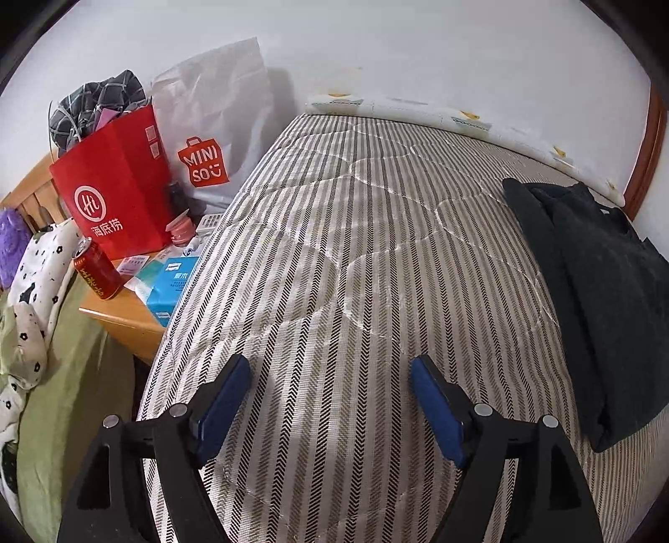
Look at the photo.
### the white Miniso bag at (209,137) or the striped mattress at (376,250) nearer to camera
the striped mattress

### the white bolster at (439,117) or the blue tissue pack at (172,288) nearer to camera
the blue tissue pack

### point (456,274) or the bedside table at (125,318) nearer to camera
point (456,274)

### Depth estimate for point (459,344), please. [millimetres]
around 122 millimetres

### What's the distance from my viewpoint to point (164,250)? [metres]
around 0.402 metres

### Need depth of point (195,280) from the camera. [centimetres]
around 14.9 centimetres

